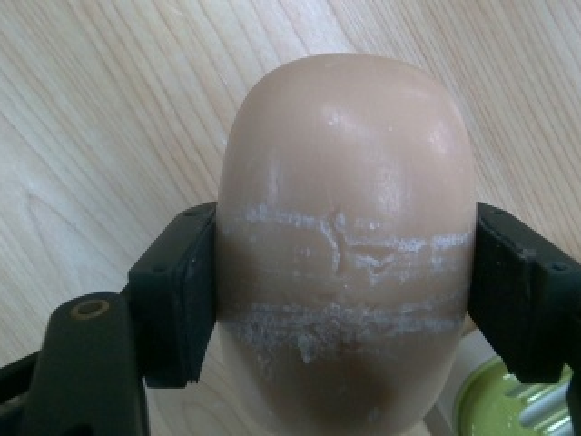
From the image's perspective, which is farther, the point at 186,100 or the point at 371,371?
the point at 186,100

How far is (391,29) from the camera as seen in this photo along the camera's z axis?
0.14m

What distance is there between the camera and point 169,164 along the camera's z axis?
146 millimetres

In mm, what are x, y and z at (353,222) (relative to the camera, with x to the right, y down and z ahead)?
(12, 1, 73)

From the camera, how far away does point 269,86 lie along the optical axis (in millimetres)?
80

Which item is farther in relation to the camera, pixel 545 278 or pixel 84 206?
pixel 84 206

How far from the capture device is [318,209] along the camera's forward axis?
0.07m

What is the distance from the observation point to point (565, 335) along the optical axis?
0.07m

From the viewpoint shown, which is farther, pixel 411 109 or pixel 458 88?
pixel 458 88

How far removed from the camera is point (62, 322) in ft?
0.21

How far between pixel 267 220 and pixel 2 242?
0.401ft

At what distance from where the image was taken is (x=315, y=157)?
0.07 meters

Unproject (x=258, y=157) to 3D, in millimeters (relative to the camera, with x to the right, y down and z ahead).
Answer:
(-6, -12, 77)

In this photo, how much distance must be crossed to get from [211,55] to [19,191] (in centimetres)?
8.4

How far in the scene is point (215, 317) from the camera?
0.09 metres

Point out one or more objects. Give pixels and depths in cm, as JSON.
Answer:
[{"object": "green dish", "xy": [514, 400], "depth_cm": 13.0}]

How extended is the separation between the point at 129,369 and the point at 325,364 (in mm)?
39

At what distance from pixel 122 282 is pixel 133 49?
83 mm
